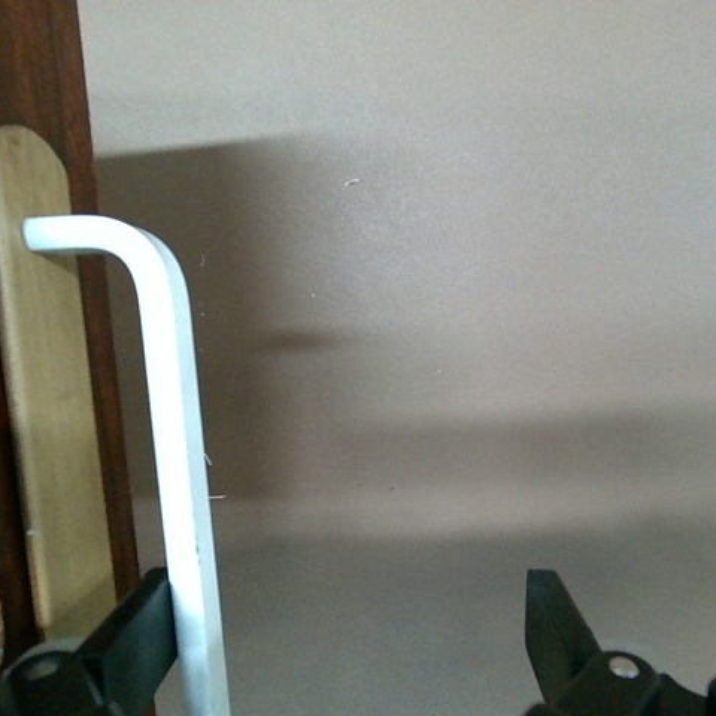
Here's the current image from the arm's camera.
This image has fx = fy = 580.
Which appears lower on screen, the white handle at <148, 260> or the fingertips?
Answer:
The fingertips
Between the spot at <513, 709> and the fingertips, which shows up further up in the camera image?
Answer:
The fingertips
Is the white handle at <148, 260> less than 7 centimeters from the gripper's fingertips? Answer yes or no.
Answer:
No
